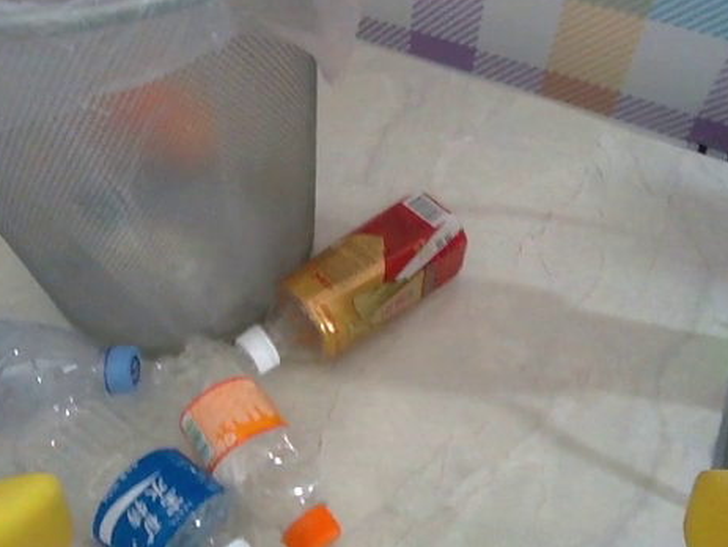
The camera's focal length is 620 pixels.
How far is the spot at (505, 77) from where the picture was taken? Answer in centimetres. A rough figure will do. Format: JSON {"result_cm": 76}
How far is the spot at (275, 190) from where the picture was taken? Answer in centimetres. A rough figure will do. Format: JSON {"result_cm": 40}
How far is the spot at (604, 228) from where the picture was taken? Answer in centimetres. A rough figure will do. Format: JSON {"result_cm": 54}
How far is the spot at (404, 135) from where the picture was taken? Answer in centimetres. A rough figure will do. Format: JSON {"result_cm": 62}
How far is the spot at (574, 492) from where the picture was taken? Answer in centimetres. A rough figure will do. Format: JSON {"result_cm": 40}
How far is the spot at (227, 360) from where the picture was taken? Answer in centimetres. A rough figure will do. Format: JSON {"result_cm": 40}
